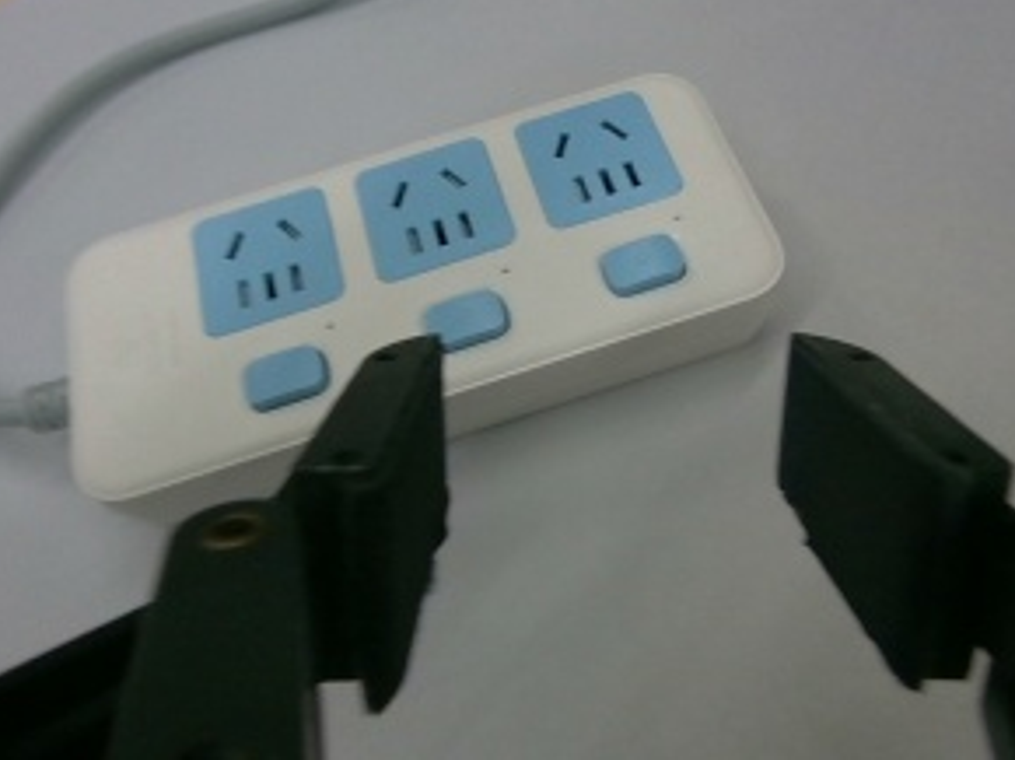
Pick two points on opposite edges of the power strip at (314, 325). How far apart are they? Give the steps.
Actual span ≈ 16.5 cm
Edge pixels: (70, 400), (750, 192)
Span in pixels = √((750 - 70)² + (400 - 192)²) = 711 px
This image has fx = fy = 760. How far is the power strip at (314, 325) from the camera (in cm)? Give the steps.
Distance = focal length × actual span / span in pixels = 760 × 16.5 / 711 = 17.6 cm
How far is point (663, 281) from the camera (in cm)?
17.4
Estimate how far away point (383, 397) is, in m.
0.086
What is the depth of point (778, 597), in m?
0.171
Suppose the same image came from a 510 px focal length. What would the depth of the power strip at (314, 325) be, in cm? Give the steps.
Distance = focal length × actual span / span in pixels = 510 × 16.5 / 711 = 11.8 cm
